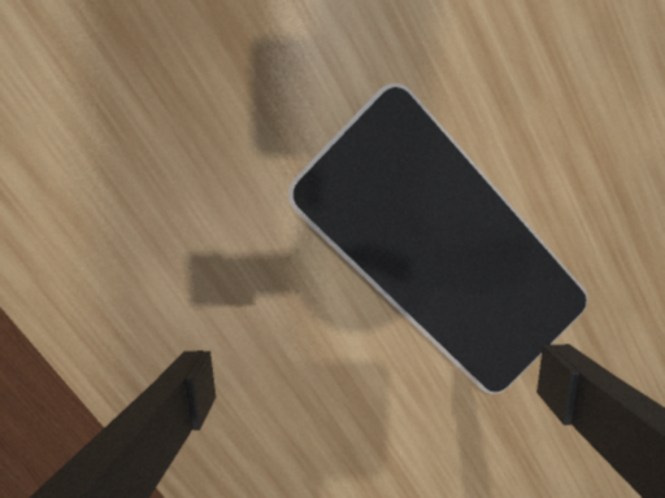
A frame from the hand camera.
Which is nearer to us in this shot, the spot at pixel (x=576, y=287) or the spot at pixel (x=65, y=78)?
The spot at pixel (x=65, y=78).
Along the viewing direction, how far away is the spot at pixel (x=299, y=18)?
16.4 cm.
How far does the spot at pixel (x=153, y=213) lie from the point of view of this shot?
16.9 cm.
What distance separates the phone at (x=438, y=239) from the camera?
17.9 cm.
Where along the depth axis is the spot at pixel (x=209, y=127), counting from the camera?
16.6 cm.
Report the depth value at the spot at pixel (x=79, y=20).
15.4 cm.
